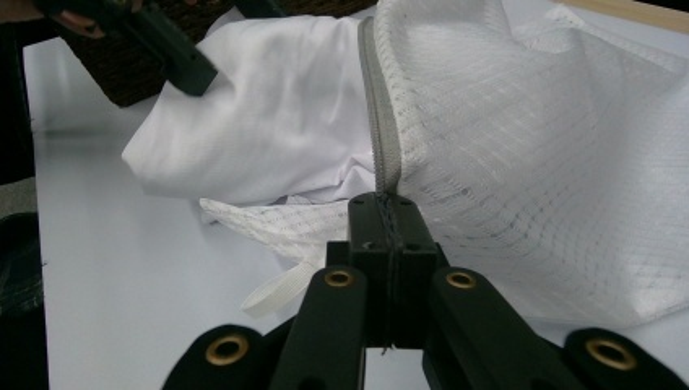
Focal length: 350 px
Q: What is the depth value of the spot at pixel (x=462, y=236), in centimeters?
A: about 14.0 cm
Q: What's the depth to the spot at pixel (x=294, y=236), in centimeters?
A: about 16.1 cm
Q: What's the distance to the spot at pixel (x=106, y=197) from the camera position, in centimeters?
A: about 25.9 cm
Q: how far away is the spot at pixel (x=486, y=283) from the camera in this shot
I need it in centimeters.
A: about 6.8 cm
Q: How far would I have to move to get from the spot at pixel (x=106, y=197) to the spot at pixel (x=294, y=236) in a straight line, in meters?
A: about 0.182 m
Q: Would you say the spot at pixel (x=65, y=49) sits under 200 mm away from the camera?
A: no
